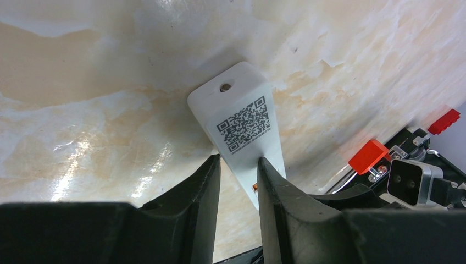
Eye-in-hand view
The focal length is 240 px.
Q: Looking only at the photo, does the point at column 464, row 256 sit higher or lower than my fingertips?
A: lower
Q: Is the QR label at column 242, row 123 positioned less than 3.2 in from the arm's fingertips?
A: yes
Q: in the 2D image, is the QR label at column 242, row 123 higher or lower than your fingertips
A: higher
